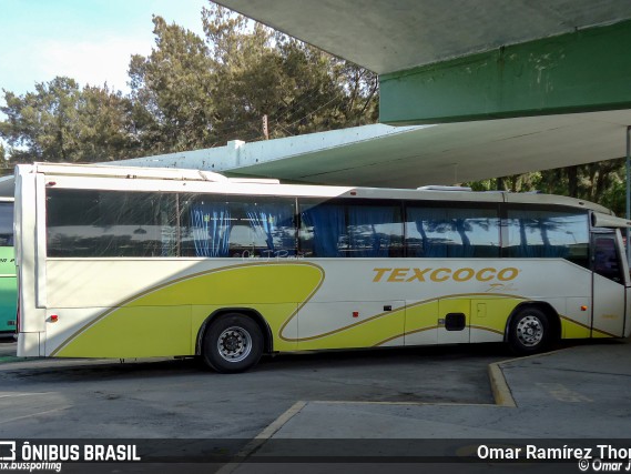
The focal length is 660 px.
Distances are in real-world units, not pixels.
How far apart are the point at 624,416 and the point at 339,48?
614 cm

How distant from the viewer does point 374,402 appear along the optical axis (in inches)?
320

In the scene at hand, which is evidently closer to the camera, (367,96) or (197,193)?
(197,193)

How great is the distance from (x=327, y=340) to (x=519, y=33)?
19.7 ft

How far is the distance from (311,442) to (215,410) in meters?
2.35

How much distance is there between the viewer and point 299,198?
11.7 metres

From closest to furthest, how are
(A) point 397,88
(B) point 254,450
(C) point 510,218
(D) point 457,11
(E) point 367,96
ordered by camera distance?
(B) point 254,450 → (D) point 457,11 → (A) point 397,88 → (C) point 510,218 → (E) point 367,96

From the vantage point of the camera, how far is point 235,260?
11.2 meters

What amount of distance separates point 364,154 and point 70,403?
41.4ft

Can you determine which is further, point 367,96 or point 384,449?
point 367,96

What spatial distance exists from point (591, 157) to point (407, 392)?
49.6 ft

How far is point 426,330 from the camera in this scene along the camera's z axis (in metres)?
12.3

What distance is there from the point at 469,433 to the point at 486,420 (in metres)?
0.61

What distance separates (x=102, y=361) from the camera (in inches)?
515

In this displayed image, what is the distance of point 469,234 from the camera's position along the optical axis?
12.7 m

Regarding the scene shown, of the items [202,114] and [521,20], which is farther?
[202,114]

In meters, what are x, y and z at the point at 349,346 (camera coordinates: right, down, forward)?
(0.62, 1.99, 11.83)

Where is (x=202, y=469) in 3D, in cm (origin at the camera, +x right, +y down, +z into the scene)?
(-97, 198, 563)

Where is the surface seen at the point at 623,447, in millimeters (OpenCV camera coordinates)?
(2717, 1857, 5726)

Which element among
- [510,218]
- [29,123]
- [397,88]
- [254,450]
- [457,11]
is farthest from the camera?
[29,123]

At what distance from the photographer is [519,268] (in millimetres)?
12868

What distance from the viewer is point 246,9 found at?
792cm

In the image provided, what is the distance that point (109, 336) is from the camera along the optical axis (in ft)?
33.9
